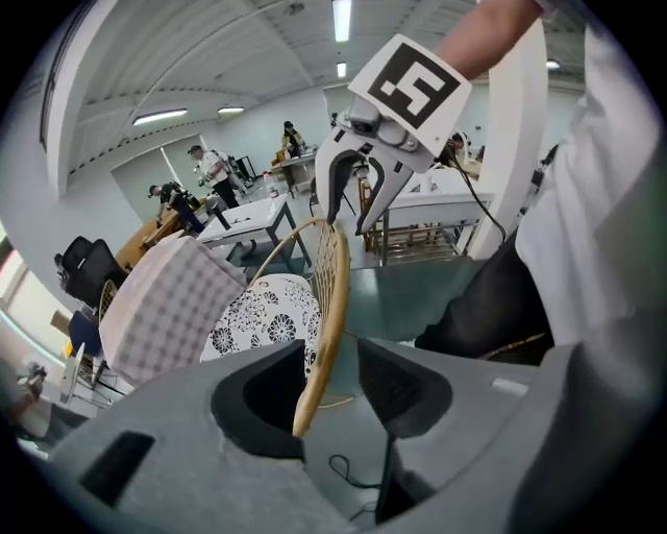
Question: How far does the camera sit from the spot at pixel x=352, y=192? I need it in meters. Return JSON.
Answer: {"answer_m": 2.784}

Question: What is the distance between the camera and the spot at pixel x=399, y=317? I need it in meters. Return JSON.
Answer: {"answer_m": 0.806}

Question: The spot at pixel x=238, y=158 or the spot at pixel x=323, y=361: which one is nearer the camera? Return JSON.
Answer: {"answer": "spot at pixel x=323, y=361"}

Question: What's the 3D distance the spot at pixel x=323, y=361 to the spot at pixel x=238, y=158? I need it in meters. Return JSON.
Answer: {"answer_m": 7.051}

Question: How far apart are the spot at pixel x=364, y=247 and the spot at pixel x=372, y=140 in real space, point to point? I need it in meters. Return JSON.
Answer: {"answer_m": 1.582}

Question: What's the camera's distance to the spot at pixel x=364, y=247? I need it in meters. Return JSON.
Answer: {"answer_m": 1.683}

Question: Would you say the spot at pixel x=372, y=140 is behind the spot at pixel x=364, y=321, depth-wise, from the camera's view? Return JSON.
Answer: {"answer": false}

